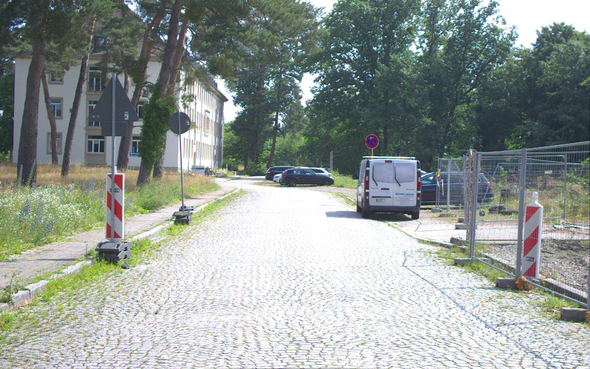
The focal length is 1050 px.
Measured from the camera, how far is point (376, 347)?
892cm

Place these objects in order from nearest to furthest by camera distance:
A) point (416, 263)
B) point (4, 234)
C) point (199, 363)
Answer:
point (199, 363) < point (4, 234) < point (416, 263)

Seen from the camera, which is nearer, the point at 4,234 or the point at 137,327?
the point at 137,327

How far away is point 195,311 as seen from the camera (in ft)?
37.1

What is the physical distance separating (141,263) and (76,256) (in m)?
1.04

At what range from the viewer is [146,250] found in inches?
738

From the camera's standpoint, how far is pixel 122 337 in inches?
369

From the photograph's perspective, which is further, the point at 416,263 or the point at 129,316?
the point at 416,263

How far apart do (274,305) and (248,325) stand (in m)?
1.66

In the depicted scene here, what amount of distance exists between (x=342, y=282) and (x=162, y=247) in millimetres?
6804

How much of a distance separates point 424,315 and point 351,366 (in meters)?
3.23

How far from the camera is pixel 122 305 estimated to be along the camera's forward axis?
11.6 m

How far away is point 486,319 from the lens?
11.0 m

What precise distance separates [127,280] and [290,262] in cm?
365

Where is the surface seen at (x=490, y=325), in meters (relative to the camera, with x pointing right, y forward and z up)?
(1.98, 10.54, -1.43)

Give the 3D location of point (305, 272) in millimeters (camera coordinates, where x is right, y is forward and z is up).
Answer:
(182, 15259, -1323)

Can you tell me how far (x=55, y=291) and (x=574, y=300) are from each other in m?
6.40

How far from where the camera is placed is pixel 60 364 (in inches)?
317

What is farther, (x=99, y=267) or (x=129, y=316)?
(x=99, y=267)

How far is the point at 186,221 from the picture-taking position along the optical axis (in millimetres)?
27842

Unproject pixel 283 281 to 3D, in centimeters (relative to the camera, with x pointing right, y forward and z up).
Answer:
(-13, 1419, -135)

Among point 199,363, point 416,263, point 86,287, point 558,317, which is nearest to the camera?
point 199,363

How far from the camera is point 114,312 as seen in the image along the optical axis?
11094mm
